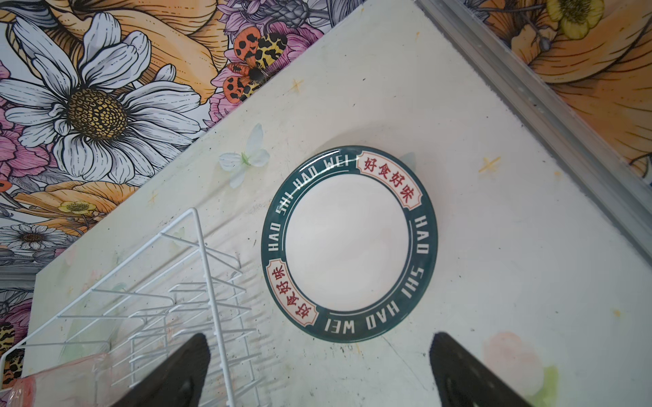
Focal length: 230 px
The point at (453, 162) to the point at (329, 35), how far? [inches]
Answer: 11.5
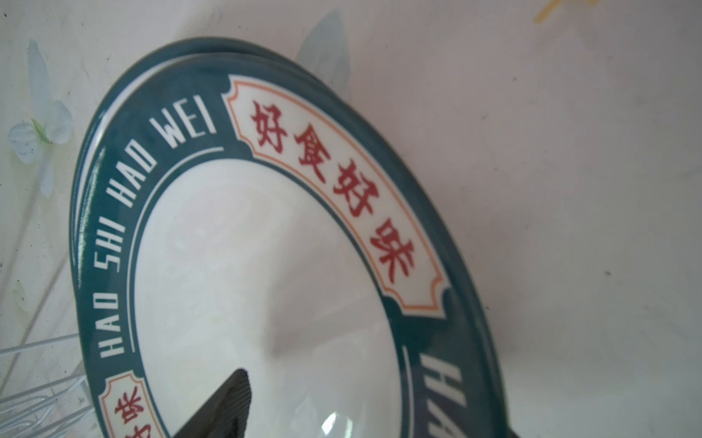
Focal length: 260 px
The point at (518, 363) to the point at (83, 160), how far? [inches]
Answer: 7.9
